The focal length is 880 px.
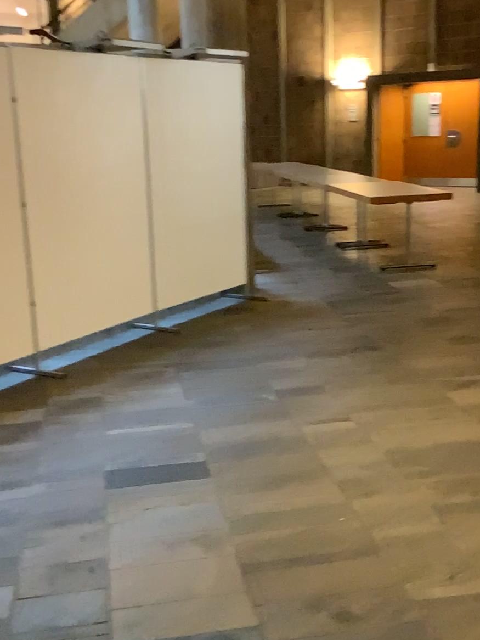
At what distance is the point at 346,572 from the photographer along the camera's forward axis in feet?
9.96

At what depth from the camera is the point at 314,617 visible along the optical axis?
9.09ft

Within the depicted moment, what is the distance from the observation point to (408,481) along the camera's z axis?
373 cm

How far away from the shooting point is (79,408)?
187 inches

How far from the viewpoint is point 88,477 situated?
387cm

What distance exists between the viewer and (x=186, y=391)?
16.0 ft

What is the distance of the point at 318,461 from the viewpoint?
3.97m

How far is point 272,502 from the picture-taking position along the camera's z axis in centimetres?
357

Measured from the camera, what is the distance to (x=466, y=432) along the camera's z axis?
4189 mm
